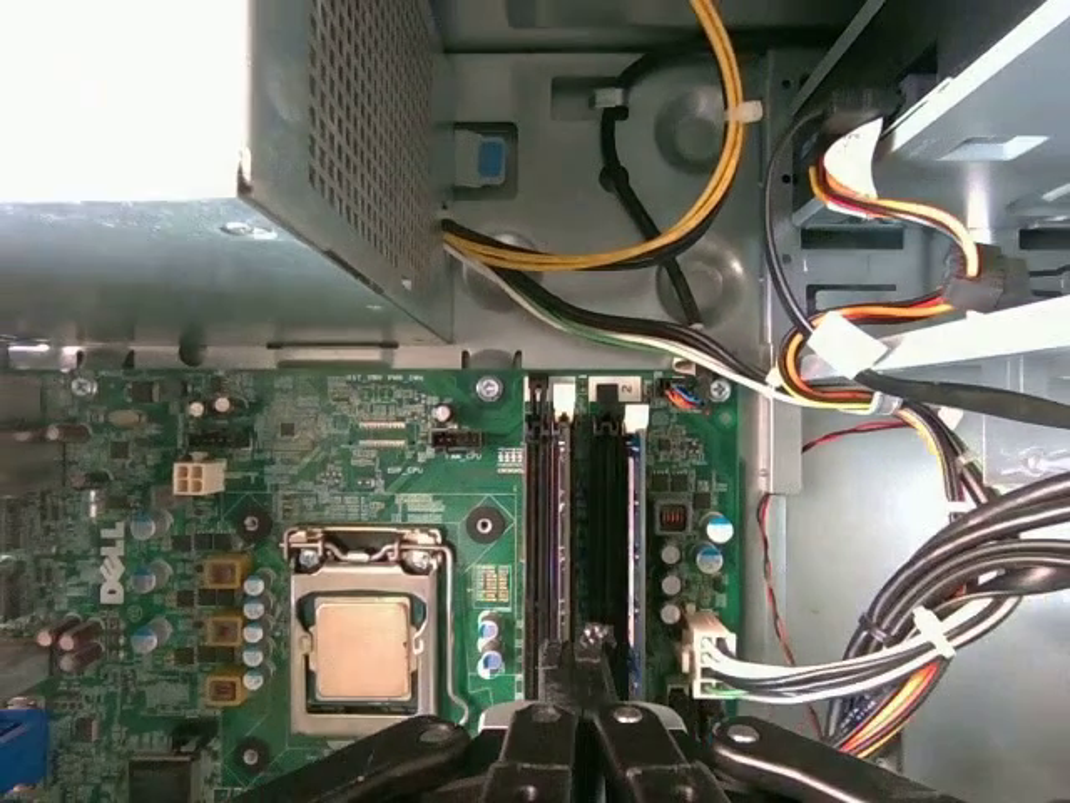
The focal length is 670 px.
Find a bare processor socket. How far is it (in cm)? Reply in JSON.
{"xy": [360, 643], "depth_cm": 20.5}
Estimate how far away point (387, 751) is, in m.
0.101
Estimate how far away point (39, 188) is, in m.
0.071
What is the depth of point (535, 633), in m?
0.188
